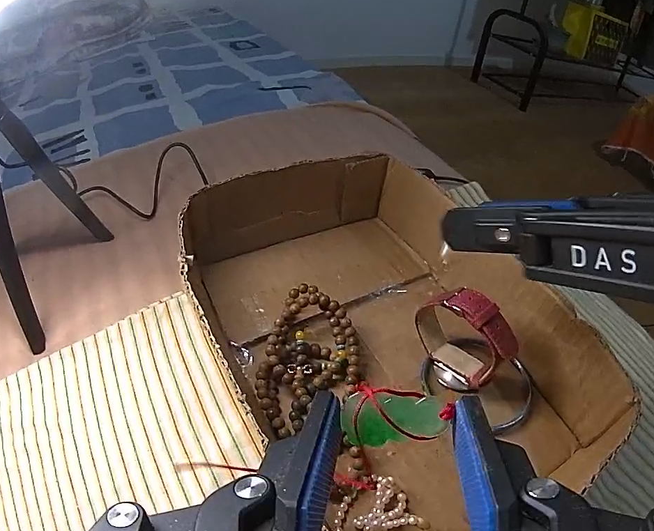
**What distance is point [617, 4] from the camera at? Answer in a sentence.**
Point [617, 4] has a depth from the camera of 148 centimeters.

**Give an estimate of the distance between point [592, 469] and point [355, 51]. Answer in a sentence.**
A string stretched from point [592, 469] to point [355, 51] would measure 178 centimeters.

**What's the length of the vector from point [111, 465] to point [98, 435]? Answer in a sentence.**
The actual distance between point [111, 465] and point [98, 435] is close to 2 centimeters.

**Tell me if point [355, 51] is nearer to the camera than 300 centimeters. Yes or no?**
Yes

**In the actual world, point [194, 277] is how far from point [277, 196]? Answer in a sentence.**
Going straight from point [194, 277] to point [277, 196] covers 9 centimeters.

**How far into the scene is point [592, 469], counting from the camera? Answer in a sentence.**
The distance from the camera to point [592, 469] is 15 centimeters.

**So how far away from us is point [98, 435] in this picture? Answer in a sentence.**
The estimated depth of point [98, 435] from the camera is 21 centimeters.

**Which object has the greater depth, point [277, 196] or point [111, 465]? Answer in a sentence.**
Given point [277, 196] and point [111, 465], the farther one from the lens is point [277, 196].

